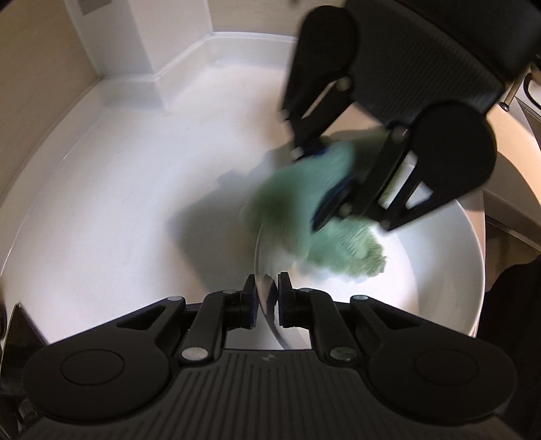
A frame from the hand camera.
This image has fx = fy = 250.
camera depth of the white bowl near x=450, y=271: 7.1 in
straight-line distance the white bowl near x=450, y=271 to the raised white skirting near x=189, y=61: 19.5 in
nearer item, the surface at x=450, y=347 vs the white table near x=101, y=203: the surface at x=450, y=347
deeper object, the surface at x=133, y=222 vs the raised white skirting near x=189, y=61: the raised white skirting near x=189, y=61
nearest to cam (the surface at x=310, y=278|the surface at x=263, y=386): the surface at x=263, y=386
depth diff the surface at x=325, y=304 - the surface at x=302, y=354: 1.2 in
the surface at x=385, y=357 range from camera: 2.2 in
